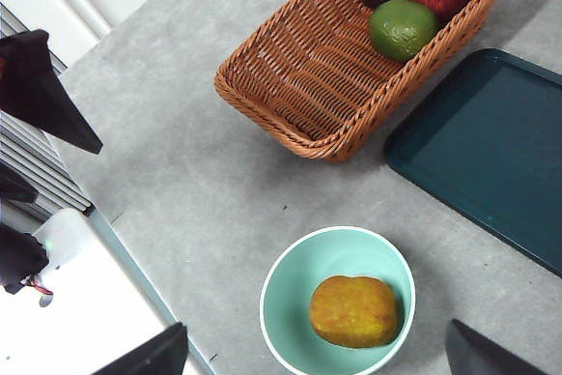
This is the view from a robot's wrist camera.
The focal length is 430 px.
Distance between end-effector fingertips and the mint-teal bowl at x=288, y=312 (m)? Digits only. 0.24
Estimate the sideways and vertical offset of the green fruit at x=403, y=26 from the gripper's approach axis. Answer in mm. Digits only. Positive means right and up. 82, 103
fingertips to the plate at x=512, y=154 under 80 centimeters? yes
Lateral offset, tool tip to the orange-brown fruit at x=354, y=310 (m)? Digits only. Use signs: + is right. 0.03
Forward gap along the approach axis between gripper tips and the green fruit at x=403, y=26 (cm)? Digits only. 36
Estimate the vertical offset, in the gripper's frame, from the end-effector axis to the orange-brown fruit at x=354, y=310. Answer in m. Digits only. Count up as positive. -0.10
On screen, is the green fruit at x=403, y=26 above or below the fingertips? above
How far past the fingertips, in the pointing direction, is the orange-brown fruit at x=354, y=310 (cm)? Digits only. 18
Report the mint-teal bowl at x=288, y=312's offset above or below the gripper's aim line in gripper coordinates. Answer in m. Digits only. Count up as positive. -0.12
